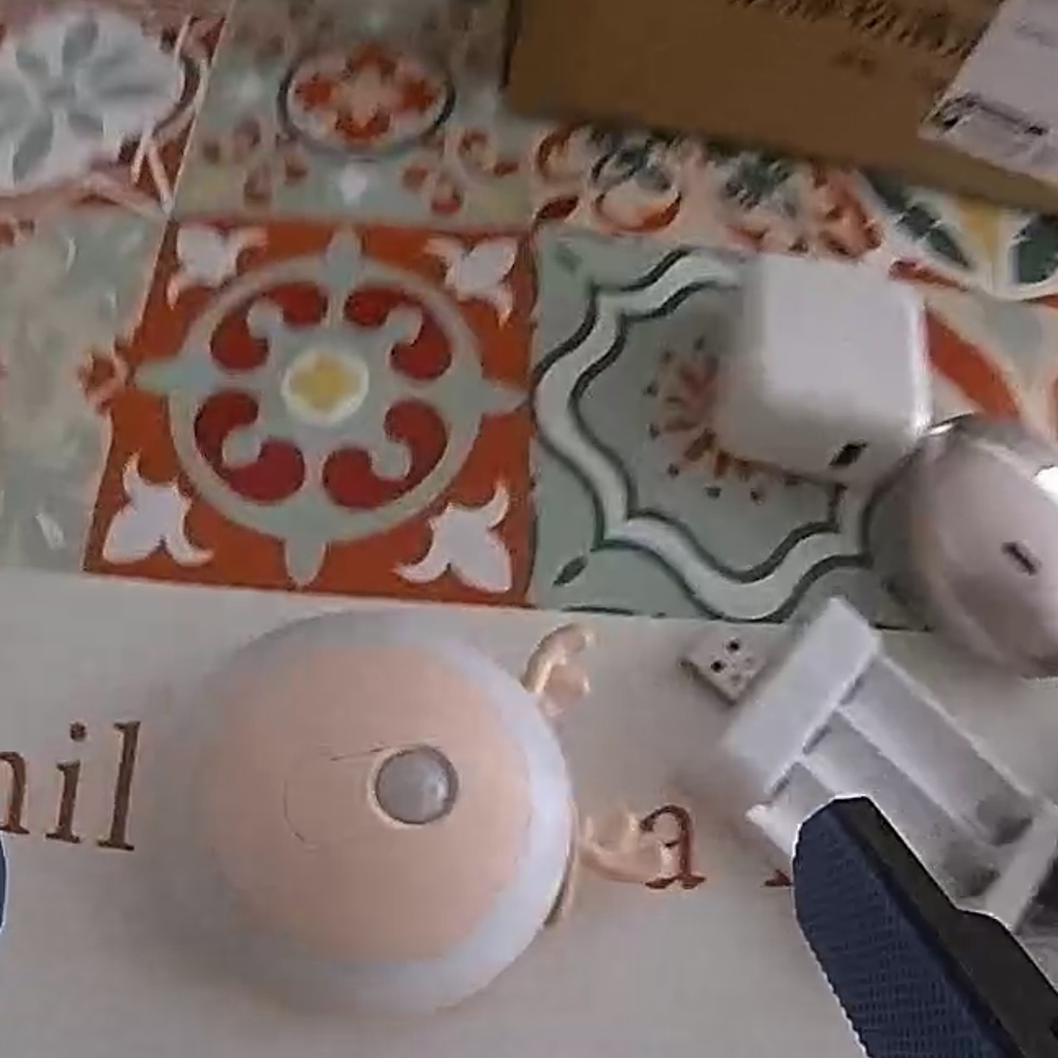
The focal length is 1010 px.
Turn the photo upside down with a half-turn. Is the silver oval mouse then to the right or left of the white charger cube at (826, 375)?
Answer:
left
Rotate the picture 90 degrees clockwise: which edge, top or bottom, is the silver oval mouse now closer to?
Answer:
bottom
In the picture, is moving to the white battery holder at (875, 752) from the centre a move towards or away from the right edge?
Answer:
towards
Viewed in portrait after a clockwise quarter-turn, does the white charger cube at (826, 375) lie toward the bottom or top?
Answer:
bottom
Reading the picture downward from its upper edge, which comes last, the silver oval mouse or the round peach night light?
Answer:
the round peach night light
